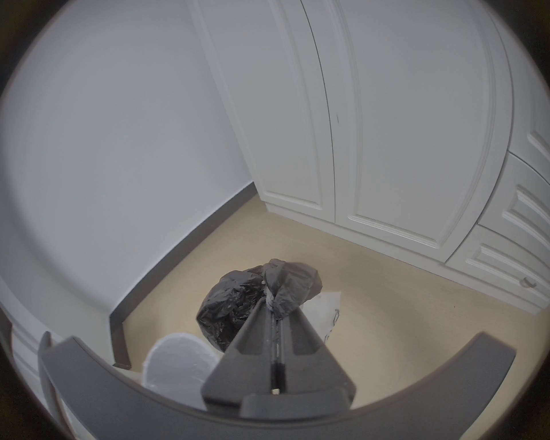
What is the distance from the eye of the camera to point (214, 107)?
605 mm

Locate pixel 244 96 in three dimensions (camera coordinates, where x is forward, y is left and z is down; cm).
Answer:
(37.9, 9.8, -39.4)

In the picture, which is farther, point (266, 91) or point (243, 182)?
point (243, 182)

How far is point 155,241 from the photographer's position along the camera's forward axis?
1.944 feet

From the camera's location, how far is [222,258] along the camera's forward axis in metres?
0.666

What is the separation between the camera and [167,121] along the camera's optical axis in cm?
47.7

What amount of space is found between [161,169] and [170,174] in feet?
0.148

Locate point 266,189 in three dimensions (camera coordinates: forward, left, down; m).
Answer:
(0.679, 0.040, -0.142)

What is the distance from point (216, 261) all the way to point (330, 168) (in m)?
0.614

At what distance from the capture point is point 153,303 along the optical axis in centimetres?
54.8

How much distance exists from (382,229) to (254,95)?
560 mm

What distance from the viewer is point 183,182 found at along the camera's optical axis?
627 millimetres

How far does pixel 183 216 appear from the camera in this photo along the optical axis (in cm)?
67.3

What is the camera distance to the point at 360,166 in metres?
0.325

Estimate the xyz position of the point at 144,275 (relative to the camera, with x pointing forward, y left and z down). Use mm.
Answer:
(568, 663, 280)

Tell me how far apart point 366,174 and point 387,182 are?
0.055 meters

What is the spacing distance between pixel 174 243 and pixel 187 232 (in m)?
0.088

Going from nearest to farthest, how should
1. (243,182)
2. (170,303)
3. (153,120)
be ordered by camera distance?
1. (153,120)
2. (170,303)
3. (243,182)

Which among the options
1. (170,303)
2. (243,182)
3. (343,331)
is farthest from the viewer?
(243,182)

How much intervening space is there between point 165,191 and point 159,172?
8.9 centimetres

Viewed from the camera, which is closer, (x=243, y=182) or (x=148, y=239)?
(x=148, y=239)

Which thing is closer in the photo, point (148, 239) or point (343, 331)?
point (343, 331)

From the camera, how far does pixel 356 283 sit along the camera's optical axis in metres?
0.431
